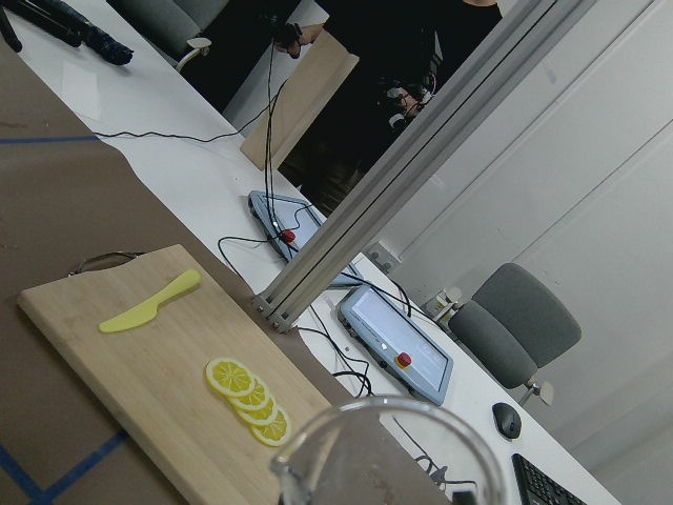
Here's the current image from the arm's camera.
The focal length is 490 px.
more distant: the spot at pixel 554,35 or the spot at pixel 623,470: the spot at pixel 623,470
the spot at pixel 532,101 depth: 2.26 m
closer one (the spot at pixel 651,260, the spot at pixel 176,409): the spot at pixel 176,409
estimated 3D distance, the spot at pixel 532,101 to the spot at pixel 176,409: 2.23 m
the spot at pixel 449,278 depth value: 2.60 m
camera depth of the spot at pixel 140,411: 0.46 m
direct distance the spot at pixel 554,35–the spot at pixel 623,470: 2.32 m
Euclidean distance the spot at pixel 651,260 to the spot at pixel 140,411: 2.44 m
